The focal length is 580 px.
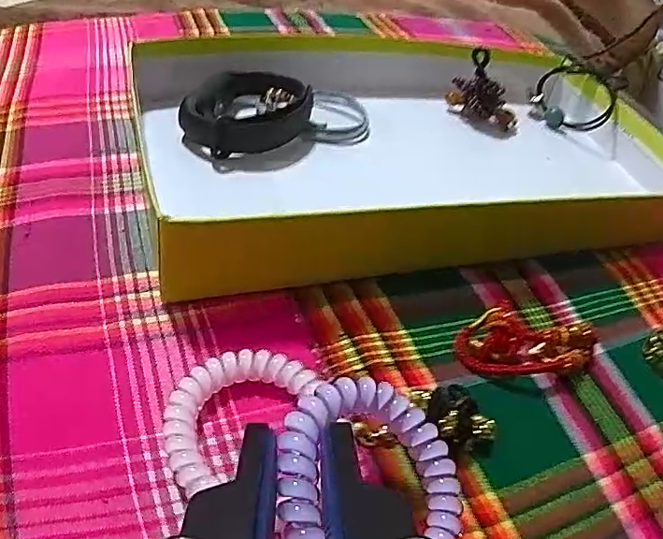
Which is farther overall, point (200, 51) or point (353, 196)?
point (200, 51)

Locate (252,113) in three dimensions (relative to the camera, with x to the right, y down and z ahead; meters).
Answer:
(-0.036, -0.073, 0.261)

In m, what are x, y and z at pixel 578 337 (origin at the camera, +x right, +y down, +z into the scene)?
(0.089, 0.024, 0.192)

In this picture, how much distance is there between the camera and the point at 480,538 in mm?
141

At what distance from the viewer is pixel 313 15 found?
1.359 feet

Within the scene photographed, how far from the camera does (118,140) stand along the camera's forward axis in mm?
249

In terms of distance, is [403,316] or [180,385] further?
[403,316]

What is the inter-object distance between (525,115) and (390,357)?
0.227 meters

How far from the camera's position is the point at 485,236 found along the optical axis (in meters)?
0.211

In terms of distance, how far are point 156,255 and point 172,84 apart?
13.9cm

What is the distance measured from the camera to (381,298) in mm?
202

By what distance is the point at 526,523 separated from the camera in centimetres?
14.6

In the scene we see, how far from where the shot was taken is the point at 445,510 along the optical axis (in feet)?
0.418

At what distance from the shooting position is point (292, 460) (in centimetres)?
11.8

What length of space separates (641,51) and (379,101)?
27.95 inches

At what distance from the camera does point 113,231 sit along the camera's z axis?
20.4cm

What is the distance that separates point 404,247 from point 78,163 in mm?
144

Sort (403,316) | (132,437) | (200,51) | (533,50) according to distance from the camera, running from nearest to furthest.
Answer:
(132,437)
(403,316)
(200,51)
(533,50)

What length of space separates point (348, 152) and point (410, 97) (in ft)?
0.266

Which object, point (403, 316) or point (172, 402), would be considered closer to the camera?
point (172, 402)

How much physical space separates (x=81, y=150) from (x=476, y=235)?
17.4 centimetres

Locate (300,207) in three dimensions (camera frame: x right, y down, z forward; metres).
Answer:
(-0.012, -0.025, 0.230)

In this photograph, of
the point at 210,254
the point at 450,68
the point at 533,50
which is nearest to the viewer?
the point at 210,254
